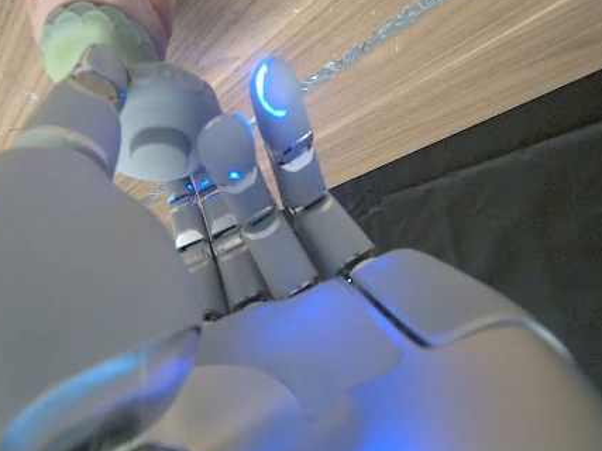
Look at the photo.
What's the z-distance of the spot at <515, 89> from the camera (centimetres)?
43 centimetres
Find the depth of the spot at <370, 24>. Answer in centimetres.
28 centimetres
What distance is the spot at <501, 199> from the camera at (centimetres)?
46 centimetres
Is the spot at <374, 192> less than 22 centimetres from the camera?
no
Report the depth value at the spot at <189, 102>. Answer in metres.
0.12 metres
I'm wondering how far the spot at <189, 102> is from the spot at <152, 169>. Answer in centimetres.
3 centimetres
